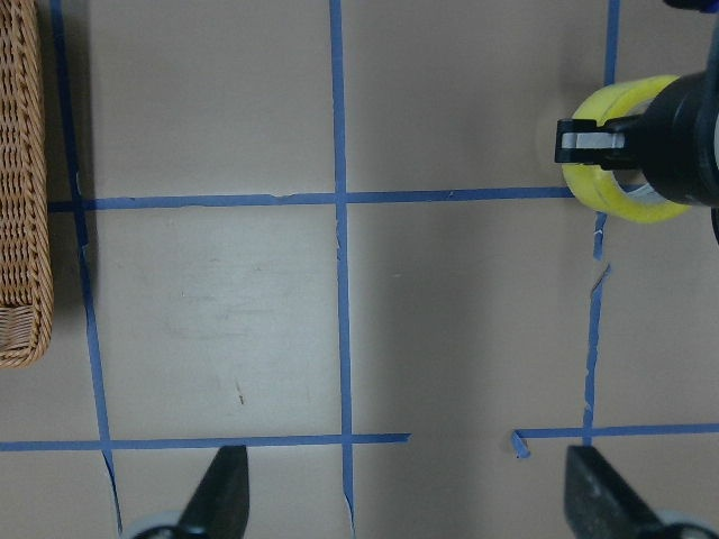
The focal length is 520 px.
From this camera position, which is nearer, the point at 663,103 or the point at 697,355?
the point at 663,103

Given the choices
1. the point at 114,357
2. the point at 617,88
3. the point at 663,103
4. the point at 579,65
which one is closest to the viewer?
the point at 663,103

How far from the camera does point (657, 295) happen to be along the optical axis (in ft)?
1.62

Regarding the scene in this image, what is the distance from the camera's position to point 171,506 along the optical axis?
1.740 ft

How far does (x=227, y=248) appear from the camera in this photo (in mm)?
483

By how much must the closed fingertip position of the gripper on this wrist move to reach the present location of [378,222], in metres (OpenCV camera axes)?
(0.002, -0.102, 0.320)

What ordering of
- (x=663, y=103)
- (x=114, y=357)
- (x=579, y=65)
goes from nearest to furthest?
(x=663, y=103), (x=579, y=65), (x=114, y=357)

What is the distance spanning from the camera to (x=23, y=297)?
1.548ft

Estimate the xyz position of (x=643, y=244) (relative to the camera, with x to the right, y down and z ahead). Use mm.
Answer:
(262, -26, 486)

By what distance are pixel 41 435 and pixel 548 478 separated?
510 mm

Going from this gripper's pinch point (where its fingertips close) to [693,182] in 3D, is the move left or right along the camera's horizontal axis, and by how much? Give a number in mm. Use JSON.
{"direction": "right", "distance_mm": 153}

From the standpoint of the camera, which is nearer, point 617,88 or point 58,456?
point 617,88

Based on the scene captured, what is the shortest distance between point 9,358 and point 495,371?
430 millimetres

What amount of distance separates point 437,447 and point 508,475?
7.9 cm

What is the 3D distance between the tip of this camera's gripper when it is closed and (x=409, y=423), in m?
0.37

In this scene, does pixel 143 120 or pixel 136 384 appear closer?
pixel 143 120

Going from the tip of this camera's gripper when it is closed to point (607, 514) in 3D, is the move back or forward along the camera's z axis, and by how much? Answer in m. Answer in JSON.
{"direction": "back", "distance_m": 0.041}

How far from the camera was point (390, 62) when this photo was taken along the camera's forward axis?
45.5cm

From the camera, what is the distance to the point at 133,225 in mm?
478

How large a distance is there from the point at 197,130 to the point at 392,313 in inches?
9.59

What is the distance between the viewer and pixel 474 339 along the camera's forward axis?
1.644 ft

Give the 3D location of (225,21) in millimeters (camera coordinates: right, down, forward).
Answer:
(-118, -215, 447)

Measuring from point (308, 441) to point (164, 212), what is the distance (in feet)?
0.85

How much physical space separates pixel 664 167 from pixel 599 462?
20.1 centimetres

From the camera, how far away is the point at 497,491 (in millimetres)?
530

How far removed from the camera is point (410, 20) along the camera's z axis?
449mm

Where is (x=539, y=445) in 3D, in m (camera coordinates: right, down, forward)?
(0.177, 0.174, 0.521)
